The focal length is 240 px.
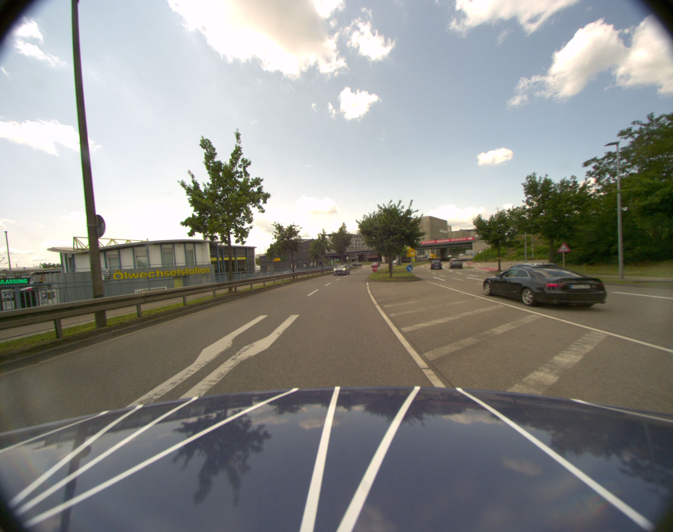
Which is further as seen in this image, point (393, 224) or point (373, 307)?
point (393, 224)

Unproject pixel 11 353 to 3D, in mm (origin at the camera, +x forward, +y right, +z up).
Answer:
(4757, -6578, -1703)

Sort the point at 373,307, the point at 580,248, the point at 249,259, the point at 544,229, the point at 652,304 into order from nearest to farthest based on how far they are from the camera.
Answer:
the point at 652,304 → the point at 373,307 → the point at 544,229 → the point at 580,248 → the point at 249,259

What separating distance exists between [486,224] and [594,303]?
99.9 ft

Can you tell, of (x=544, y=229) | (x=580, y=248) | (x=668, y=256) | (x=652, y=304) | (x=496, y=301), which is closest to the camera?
(x=652, y=304)

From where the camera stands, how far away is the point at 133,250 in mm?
24613

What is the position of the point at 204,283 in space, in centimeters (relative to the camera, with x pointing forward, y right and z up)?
(1542, -869, -95)

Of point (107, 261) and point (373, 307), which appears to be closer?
point (373, 307)

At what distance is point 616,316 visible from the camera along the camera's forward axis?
5366 millimetres

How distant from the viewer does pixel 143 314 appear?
838cm

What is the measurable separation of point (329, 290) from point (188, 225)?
8.76m

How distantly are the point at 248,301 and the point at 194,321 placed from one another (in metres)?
4.19

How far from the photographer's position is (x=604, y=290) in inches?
224

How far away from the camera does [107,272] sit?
22896 millimetres

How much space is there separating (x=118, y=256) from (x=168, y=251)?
430 cm

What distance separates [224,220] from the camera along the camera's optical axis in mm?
11485

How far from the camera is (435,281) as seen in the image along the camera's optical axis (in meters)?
19.8

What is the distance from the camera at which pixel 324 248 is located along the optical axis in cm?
3870

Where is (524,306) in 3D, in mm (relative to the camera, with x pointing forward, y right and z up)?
(8613, 6790, -1371)

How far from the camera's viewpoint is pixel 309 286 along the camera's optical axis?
18770mm

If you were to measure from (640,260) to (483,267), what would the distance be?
20869 mm

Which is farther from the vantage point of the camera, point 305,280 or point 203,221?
point 305,280

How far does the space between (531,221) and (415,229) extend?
33.4 ft
